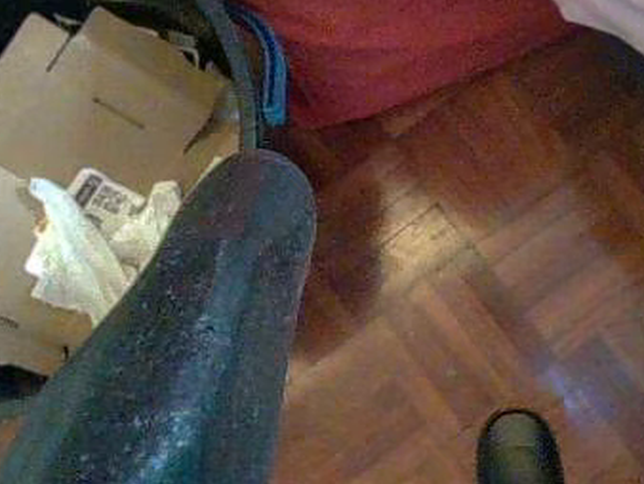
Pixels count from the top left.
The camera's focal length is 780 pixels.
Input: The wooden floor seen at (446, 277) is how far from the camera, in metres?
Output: I'd say 0.680 metres.
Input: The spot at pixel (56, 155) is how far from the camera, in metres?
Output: I'd say 0.571 metres.
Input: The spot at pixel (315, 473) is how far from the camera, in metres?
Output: I'd say 0.686 metres.
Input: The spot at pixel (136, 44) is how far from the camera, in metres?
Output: I'd say 0.548 metres.
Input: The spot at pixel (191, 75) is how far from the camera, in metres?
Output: I'd say 0.563 metres.
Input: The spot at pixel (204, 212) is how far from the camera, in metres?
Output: I'd say 0.085 metres.
